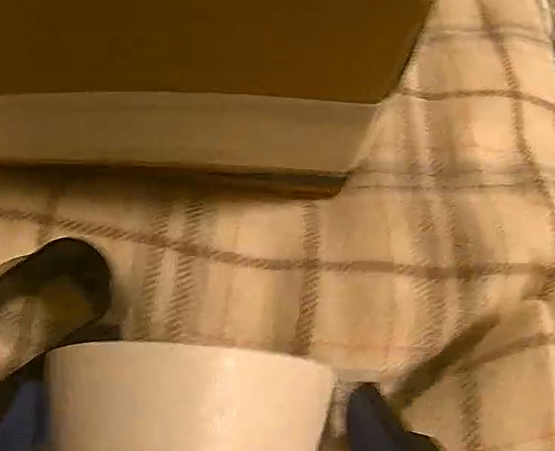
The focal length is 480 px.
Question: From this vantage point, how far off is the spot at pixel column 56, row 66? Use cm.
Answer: 11.5 centimeters

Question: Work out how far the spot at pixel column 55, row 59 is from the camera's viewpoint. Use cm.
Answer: 11.2 centimeters

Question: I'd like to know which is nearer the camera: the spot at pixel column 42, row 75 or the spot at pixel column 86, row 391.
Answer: the spot at pixel column 86, row 391

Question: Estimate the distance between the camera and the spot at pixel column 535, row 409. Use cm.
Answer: 12.4 centimeters

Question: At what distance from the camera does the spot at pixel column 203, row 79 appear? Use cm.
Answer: 12.4 centimeters

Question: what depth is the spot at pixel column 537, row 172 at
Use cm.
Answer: 18.7 centimeters

